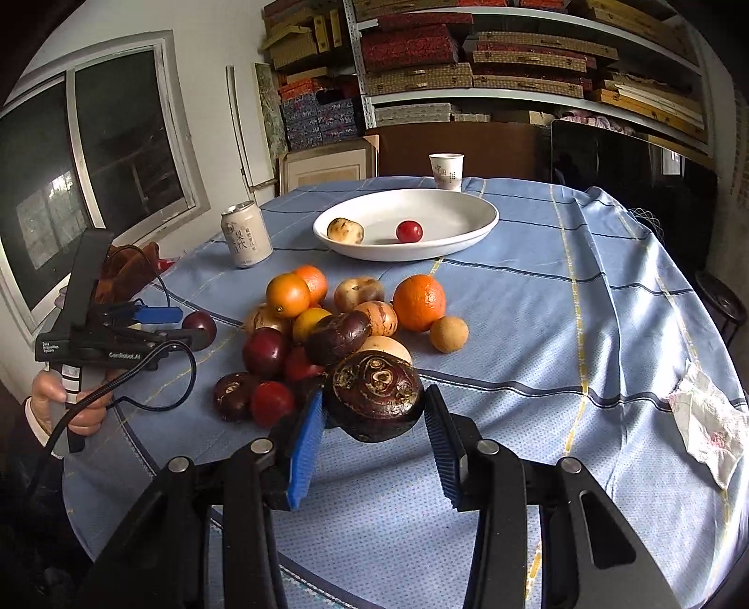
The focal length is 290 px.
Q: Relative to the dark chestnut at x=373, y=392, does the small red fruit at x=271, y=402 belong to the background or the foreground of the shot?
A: the background
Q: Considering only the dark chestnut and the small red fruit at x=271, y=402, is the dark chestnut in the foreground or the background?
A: the foreground
